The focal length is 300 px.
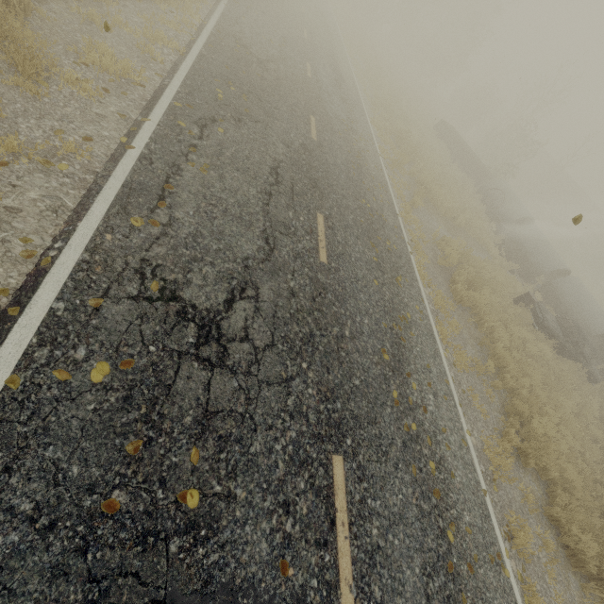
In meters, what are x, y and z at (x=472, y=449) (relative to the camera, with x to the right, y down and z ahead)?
(3.38, 2.93, 5.99)

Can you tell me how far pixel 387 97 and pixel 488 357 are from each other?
18.3m

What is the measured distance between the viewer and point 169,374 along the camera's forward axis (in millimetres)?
3326

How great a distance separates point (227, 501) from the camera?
301 centimetres

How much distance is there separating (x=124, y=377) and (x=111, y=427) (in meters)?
0.48

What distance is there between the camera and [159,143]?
16.9 feet

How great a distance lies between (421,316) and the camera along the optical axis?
748 cm

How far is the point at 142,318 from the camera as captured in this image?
348 centimetres

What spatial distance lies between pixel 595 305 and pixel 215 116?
19.8m

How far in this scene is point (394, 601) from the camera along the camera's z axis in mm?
3457

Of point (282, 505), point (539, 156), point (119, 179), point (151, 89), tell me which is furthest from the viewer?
point (539, 156)

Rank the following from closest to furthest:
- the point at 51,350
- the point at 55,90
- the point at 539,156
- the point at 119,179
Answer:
the point at 51,350
the point at 119,179
the point at 55,90
the point at 539,156

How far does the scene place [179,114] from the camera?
5.91 meters

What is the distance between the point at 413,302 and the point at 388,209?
3.80m

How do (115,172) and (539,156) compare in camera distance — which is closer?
(115,172)

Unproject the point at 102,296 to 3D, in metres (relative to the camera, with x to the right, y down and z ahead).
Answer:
(-2.23, -0.06, 3.37)

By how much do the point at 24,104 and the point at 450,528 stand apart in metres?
8.68

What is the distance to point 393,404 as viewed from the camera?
5.13m

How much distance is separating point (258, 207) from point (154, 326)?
125 inches

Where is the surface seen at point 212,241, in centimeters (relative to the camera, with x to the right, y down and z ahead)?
(-138, -94, 467)

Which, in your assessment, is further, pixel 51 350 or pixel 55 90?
pixel 55 90

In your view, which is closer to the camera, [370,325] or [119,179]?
[119,179]

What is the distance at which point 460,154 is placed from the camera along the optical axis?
2292 centimetres
